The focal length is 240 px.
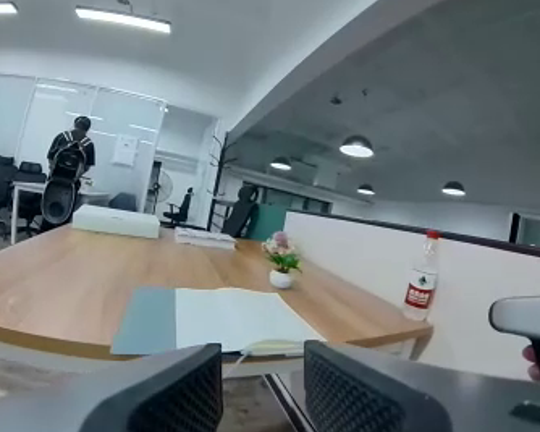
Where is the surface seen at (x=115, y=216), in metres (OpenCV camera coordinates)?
(-0.569, -0.003, 0.812)

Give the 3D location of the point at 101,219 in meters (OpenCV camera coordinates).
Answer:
(-0.594, 0.008, 0.758)

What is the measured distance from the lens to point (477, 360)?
1.285ft

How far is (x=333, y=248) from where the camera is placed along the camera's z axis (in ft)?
3.08

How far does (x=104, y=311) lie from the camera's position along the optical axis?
11.87 inches

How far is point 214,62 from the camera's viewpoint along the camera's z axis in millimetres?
3362

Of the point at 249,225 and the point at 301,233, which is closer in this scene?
the point at 301,233

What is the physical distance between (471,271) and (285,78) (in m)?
2.11

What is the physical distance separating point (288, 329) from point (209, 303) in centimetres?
14.6

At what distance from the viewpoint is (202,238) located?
935 mm

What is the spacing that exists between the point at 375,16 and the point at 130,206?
354.4 cm

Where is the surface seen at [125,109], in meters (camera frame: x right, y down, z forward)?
(-2.173, -1.633, 3.220)

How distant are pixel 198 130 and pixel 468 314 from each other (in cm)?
439.1

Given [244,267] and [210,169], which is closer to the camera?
[244,267]

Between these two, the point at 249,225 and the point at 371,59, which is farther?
the point at 371,59

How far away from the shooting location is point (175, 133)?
4.01 metres

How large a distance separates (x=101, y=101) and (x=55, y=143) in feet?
4.69

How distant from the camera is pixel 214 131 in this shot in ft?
12.45

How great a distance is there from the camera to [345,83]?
3.44m

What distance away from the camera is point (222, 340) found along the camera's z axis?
0.30 meters

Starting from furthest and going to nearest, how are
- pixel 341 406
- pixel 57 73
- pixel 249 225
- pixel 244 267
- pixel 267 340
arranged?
pixel 57 73
pixel 249 225
pixel 244 267
pixel 267 340
pixel 341 406

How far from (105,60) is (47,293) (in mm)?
4212

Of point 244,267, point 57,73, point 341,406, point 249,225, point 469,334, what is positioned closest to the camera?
point 341,406
